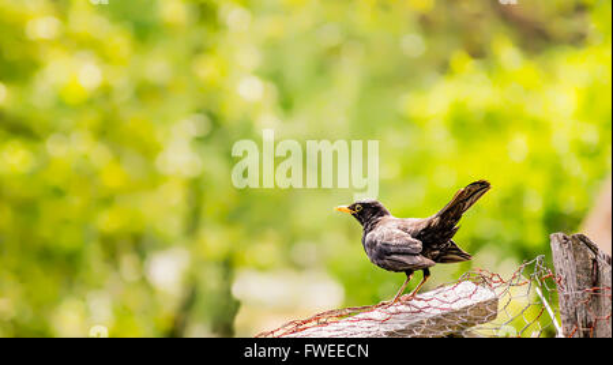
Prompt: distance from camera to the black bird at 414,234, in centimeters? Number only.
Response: 144.1

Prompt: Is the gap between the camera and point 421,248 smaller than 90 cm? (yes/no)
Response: no

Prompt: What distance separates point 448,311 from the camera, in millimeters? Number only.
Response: 1395

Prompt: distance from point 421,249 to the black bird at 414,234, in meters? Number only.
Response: 0.025

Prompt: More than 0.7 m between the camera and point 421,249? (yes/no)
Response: yes

